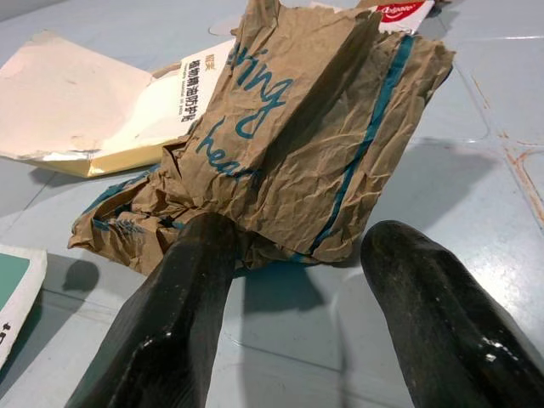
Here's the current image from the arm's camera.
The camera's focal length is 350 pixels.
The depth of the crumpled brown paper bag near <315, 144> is 10.1 centimetres.
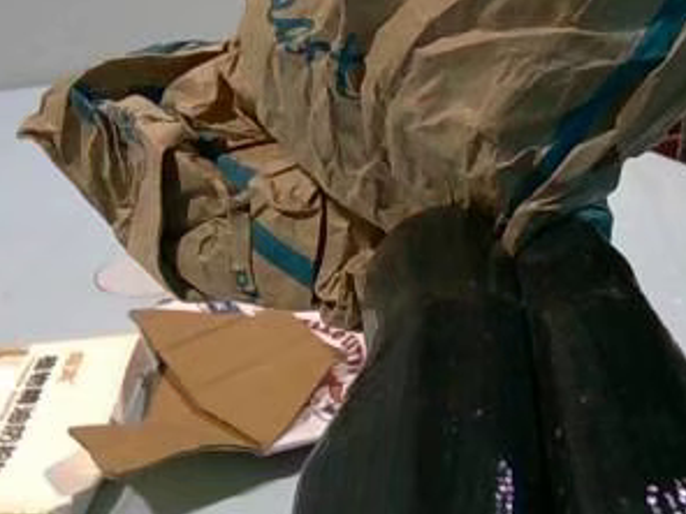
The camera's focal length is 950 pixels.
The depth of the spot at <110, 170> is 15.9 centimetres.
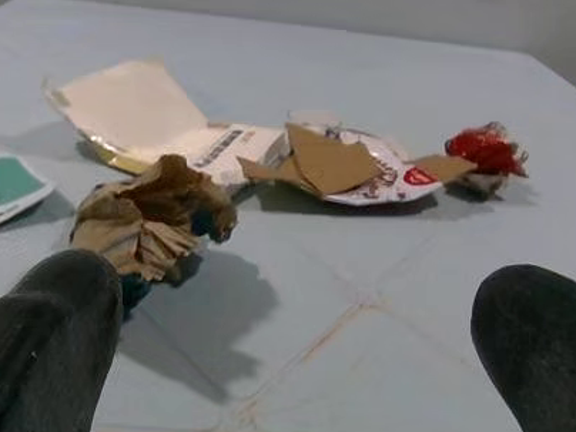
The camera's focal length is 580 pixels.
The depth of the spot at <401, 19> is 89.9 centimetres.
